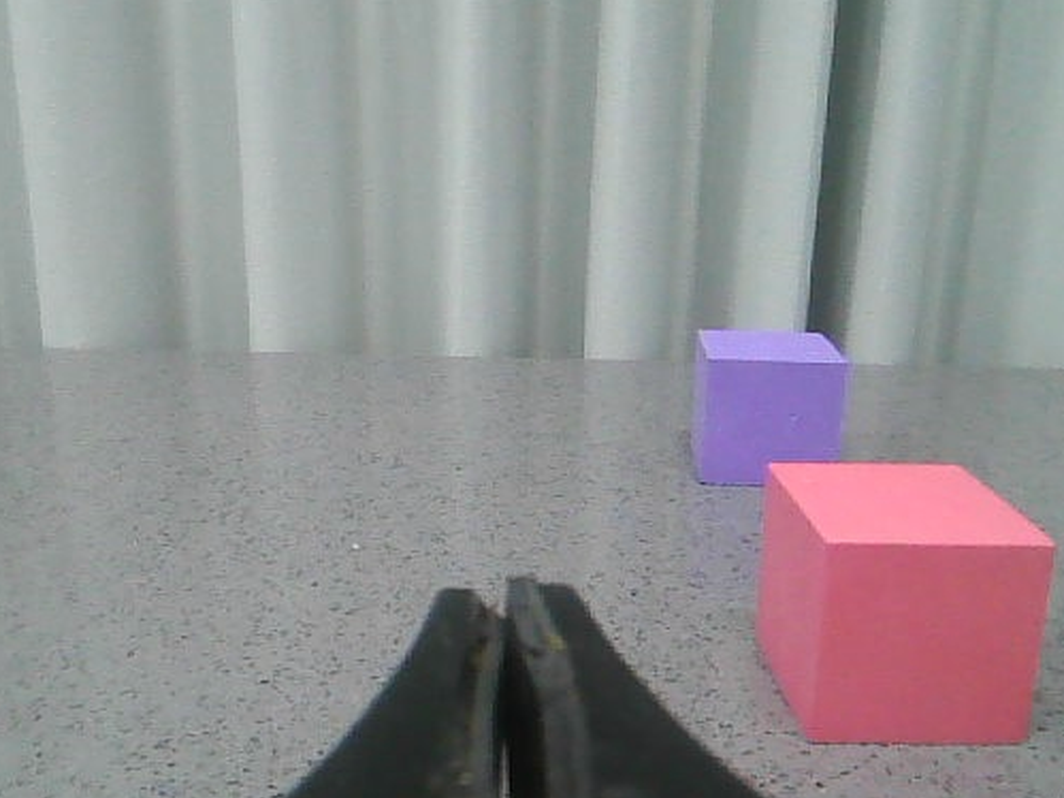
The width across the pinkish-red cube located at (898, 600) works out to 84 mm.
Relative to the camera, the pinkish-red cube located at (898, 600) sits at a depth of 278 mm.
